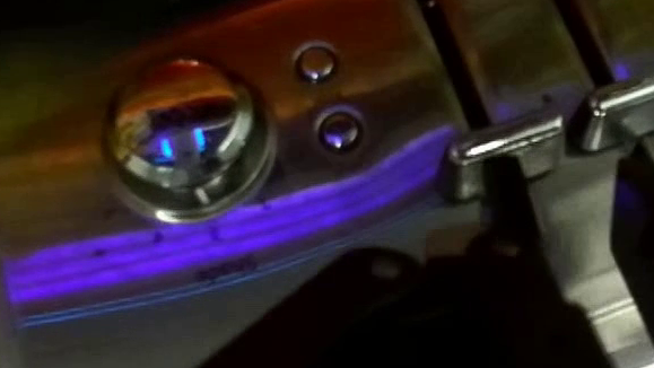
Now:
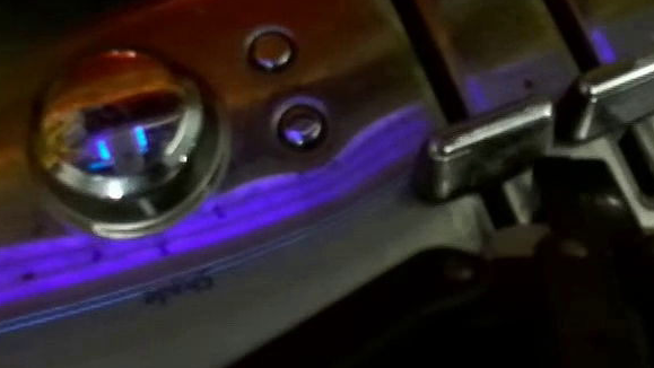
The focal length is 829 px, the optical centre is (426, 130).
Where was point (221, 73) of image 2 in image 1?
[272, 83]
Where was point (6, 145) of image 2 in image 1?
[85, 140]
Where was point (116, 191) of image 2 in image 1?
[177, 181]
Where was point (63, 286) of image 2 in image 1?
[129, 263]
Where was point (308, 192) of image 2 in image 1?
[345, 189]
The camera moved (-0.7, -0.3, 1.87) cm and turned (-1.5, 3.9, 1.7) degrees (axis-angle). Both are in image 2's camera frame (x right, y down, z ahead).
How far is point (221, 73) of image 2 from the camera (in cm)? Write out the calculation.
In image 1: (272, 83)
Lens distortion: small
With the camera's turn undone = (272, 83) rotated by (1.5, -3.9, -1.7) degrees = (211, 66)
Disparity in x = 211 - 221 = -10 px
Pixels from centre = 211 - 426 = -215 px
Depth = (focal length · move right - pixels from centre · move ahead) / disparity = (829 · (-0.7) - (-215) · 1.87) / (-10) = (-580.3 - (-402.05)) / (-10) = -178.25 / (-10) = 17.8 cm
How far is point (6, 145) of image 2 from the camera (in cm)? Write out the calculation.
In image 1: (85, 140)
Lens distortion: small
With the camera's turn undone = (85, 140) rotated by (1.5, -3.9, -1.7) degrees = (17, 130)
Disparity in y = 130 - 145 = -15 px
Pixels from centre = 130 - 130 = 0 px
Depth = (focal length · move down - pixels from centre · move ahead) / disparity = (829 · (-0.3) - 0 · 1.87) / (-15) = (-248.7 - 0) / (-15) = -248.7 / (-15) = 16.6 cm
